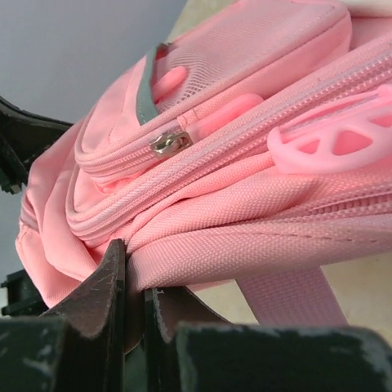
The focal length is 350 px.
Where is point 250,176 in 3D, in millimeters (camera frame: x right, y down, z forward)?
(16, -6, 114)

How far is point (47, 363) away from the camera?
0.029 metres

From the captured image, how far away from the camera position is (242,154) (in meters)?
0.118

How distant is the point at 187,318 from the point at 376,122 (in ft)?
0.257

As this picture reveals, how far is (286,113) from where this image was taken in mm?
115

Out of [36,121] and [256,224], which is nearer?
[256,224]

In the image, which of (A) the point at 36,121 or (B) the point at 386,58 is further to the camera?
(A) the point at 36,121

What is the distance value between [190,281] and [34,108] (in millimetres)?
648

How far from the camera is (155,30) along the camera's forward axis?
685mm

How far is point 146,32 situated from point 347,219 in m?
0.675

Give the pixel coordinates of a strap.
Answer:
(291,298)

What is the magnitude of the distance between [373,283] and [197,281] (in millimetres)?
250

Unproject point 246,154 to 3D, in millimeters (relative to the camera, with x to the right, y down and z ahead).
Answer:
(16, -14, 118)

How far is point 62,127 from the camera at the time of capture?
1.114 ft

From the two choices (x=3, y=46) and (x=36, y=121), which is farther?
(x=3, y=46)

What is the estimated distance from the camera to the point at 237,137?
115 mm

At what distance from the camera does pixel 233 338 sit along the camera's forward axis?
3.3 cm

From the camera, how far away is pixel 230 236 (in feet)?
0.331
